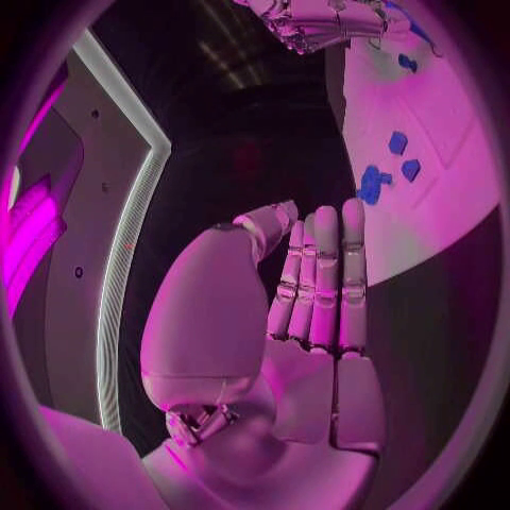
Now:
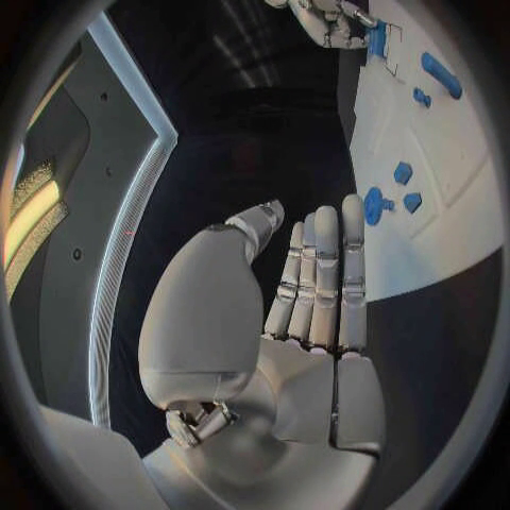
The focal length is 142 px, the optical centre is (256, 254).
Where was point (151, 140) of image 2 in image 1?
[145, 152]
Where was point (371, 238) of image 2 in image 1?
[371, 217]
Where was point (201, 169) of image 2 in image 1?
[196, 174]
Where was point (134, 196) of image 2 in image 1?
[132, 208]
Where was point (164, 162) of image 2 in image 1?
[159, 172]
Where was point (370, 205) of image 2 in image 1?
[368, 184]
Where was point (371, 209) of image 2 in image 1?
[369, 188]
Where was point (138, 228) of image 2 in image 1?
[138, 240]
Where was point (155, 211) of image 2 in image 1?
[154, 222]
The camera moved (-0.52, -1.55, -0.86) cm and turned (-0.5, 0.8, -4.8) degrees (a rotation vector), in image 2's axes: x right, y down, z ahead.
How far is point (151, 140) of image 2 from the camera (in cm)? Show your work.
Match in image 1: (145, 152)
Lens distortion: too large to triangulate
Estimated depth ≈ 117.8 cm
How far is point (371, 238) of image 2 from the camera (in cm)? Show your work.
Match in image 1: (371, 217)
Lens distortion: too large to triangulate
Estimated depth ≈ 24.9 cm
